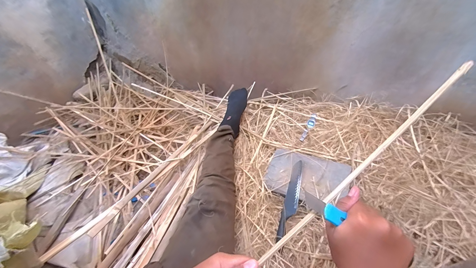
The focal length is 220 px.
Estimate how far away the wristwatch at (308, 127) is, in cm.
93.2
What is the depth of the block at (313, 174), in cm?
75.6
